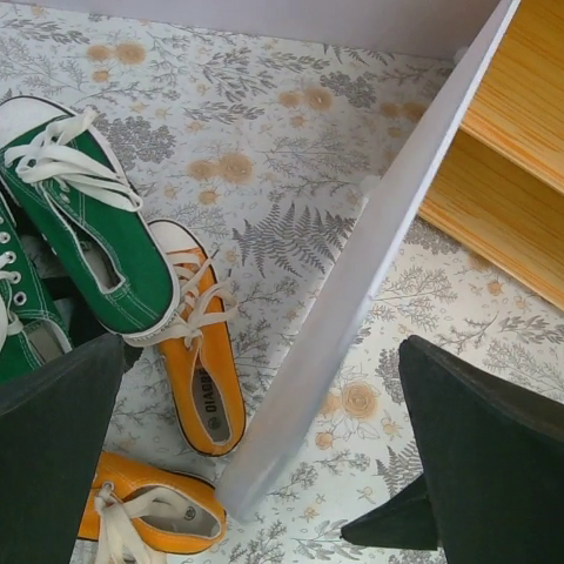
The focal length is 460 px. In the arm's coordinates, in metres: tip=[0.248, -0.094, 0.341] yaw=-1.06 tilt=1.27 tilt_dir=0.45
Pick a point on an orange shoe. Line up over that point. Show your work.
Orange shoe: pixel (195, 343)
Spot straight below the gripper: (207, 425)
Error right in the image ≈ -0.014 m
Error up in the image ≈ 0.071 m
Image right, in the arm's axes = (cos(yaw), sin(yaw)) = (cos(-1.06), sin(-1.06)) = (0.489, -0.872)
Image up, in the arm's axes = (-sin(yaw), cos(yaw)) = (0.872, 0.489)
Move = error right · image right + error up · image up = -0.014 · (0.489, -0.872) + 0.071 · (0.872, 0.489) = (0.055, 0.047) m
Goal = tip + move = (0.248, -0.094) + (0.055, 0.047) = (0.303, -0.047) m
Length of the move = √(0.055² + 0.047²) = 0.072 m
Lined up before moving (within 0.02 m)? 0.072 ≥ 0.02, so no
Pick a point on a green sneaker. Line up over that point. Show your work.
Green sneaker: pixel (60, 169)
Spot straight below the gripper: (207, 425)
Error right in the image ≈ -0.120 m
Error up in the image ≈ 0.164 m
Image right, in the arm's axes = (cos(yaw), sin(yaw)) = (cos(-1.06), sin(-1.06)) = (0.489, -0.872)
Image up, in the arm's axes = (-sin(yaw), cos(yaw)) = (0.872, 0.489)
Move = error right · image right + error up · image up = -0.120 · (0.489, -0.872) + 0.164 · (0.872, 0.489) = (0.084, 0.185) m
Goal = tip + move = (0.248, -0.094) + (0.084, 0.185) = (0.332, 0.091) m
Length of the move = √(0.084² + 0.185²) = 0.203 m
Lined up before moving (within 0.02 m)? 0.203 ≥ 0.02, so no
